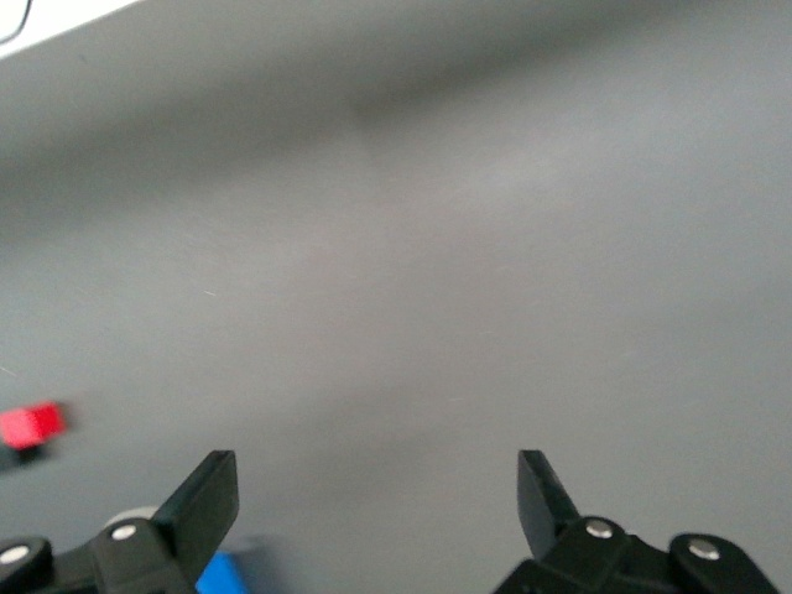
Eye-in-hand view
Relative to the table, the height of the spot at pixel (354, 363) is 0.000 meters.
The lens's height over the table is 0.505 meters.
